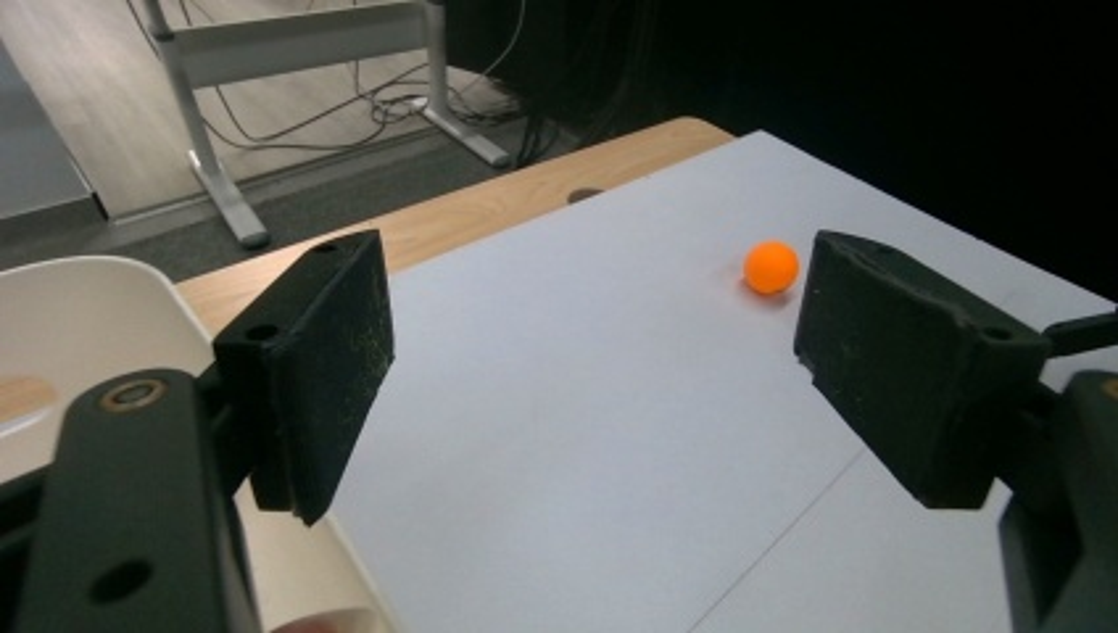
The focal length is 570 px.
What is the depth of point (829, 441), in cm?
34.9
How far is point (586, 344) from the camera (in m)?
0.390
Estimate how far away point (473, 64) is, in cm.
210.2
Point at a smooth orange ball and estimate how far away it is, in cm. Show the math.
Pixel: (771, 270)
Opposite edges: (744, 267), (797, 267)
Apparent size = 797 - 744 = 53 px
Real size ~ 3.8 cm
Depth = focal length * real size / apparent size = 570 * 3.8 / 53 = 40.9 cm
